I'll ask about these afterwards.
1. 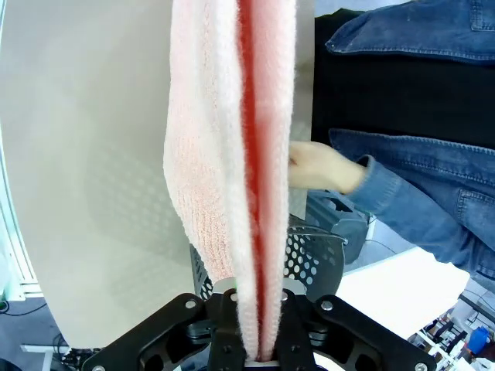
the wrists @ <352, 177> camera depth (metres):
0.344
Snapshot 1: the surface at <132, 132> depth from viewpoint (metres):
0.438
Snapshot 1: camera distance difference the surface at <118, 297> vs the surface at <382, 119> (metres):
0.116
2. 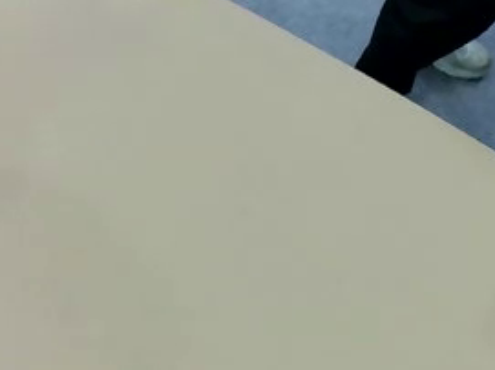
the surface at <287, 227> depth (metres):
0.700
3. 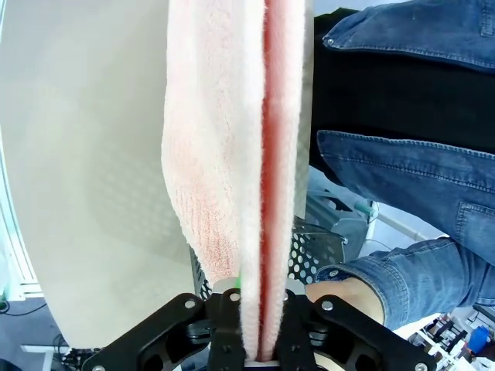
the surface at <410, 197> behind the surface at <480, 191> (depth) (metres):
0.113
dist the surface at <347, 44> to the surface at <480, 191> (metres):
0.317
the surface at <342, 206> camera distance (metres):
1.565
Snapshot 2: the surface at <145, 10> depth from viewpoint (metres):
0.798
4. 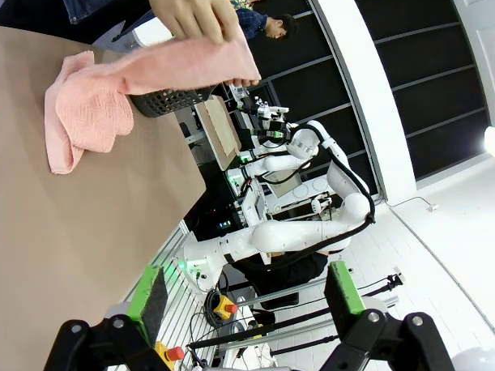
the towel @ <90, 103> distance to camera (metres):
0.526
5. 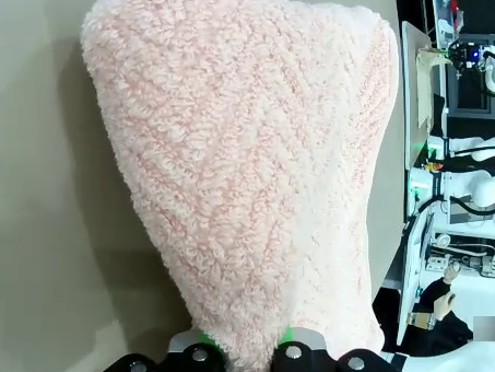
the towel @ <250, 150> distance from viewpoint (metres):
0.103
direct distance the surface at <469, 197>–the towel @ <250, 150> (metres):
1.796
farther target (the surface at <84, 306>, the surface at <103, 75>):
surface at <84, 306>
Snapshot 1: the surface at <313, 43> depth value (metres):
0.495
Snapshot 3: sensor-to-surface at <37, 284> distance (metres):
0.569
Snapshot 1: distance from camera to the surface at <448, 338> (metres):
2.628
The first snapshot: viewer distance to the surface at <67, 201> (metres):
0.427
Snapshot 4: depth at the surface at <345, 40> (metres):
4.047
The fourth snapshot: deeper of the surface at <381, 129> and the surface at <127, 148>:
surface at <381, 129>
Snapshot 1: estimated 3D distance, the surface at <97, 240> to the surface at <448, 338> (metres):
4.075
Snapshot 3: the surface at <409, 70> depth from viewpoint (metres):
0.330
